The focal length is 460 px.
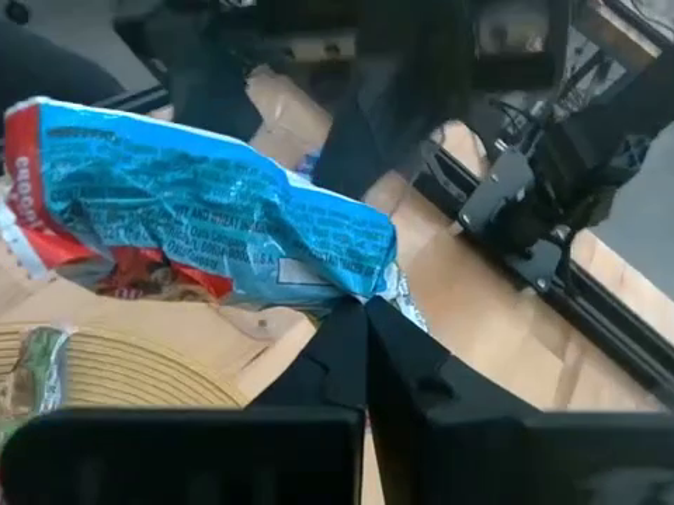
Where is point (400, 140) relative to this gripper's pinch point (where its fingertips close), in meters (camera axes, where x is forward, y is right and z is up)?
(0.054, 0.017, 0.058)

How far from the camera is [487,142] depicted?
64.7 centimetres

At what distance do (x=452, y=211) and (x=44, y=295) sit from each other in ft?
1.33

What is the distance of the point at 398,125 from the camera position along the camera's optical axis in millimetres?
162

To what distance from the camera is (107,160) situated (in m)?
0.09

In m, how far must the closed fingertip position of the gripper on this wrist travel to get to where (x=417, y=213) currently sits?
0.41

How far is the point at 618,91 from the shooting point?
1.275 feet

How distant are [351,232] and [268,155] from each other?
376 mm

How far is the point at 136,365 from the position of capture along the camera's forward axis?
0.30 meters

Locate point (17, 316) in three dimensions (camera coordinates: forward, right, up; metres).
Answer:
(0.284, -0.207, -0.041)

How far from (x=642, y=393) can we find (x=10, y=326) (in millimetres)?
592

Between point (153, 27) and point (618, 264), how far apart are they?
2.110 ft

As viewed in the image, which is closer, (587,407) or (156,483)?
(156,483)

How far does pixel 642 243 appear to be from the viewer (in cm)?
240.6

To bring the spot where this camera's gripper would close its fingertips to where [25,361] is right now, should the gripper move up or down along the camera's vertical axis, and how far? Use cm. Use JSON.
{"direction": "down", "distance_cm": 4.4}

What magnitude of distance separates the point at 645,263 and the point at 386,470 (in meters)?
2.69

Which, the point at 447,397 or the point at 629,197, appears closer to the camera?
the point at 447,397

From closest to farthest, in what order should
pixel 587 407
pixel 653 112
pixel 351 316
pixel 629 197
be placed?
pixel 351 316 → pixel 653 112 → pixel 587 407 → pixel 629 197

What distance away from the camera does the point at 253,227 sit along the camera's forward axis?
0.10m

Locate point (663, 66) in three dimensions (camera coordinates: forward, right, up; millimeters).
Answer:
(357, 251, 144)

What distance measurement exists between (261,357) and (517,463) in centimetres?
31.6

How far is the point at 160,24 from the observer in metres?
0.17

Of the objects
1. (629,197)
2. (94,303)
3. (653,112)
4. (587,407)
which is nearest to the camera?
(94,303)

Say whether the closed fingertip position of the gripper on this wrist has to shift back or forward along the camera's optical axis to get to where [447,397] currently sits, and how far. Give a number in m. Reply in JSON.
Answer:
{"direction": "back", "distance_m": 0.046}

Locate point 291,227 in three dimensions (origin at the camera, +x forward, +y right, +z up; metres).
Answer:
(0.098, -0.010, 0.005)

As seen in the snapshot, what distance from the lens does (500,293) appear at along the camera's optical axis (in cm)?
49.5

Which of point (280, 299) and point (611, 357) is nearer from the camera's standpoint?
point (280, 299)
